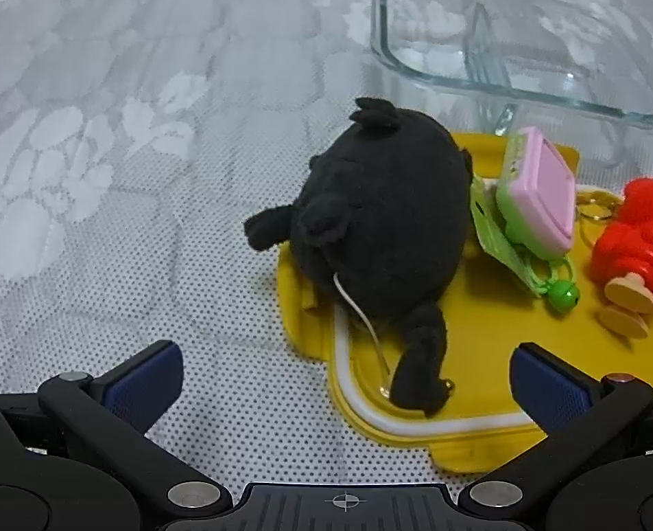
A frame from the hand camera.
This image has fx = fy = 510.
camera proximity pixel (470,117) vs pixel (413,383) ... Pixel (413,383)
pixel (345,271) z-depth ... 17.8 cm
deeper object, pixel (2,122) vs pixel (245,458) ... Pixel (2,122)
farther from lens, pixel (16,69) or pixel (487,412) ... Pixel (16,69)
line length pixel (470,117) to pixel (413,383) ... 16.7 cm
